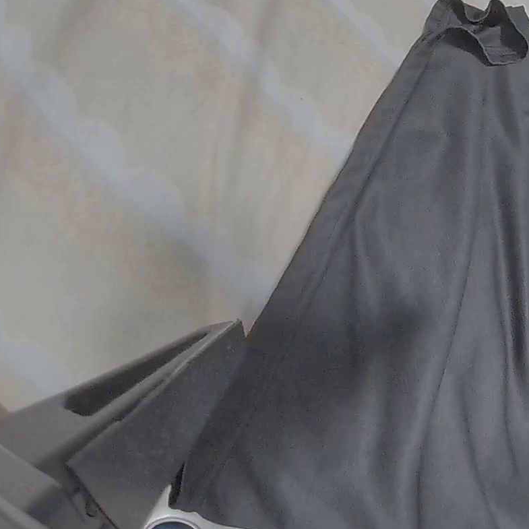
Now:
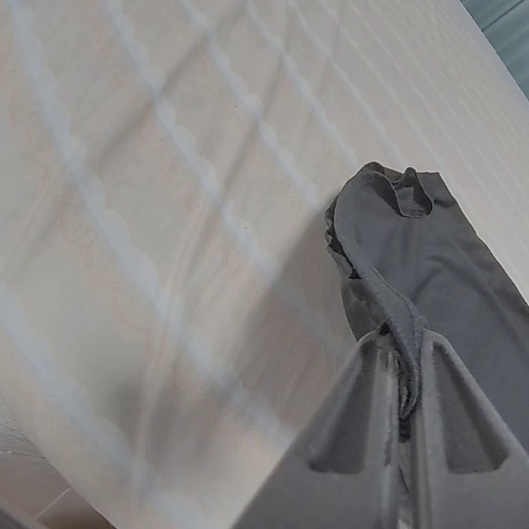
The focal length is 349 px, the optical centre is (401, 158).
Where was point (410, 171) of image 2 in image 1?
[495, 5]
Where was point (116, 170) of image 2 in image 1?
[85, 54]
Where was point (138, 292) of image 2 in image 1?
[157, 235]
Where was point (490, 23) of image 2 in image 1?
out of view
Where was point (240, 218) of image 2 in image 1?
[289, 86]
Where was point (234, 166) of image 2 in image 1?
[265, 13]
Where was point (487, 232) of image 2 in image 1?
out of view
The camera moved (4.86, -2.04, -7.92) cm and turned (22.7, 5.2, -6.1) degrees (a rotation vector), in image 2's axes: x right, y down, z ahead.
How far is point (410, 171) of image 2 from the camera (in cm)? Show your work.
Same point in image 1: (495, 5)
Lens distortion: too large to triangulate
Depth ≈ 38.6 cm
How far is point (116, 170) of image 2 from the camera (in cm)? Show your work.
Same point in image 1: (85, 54)
Lens distortion: too large to triangulate
Depth ≈ 18.3 cm
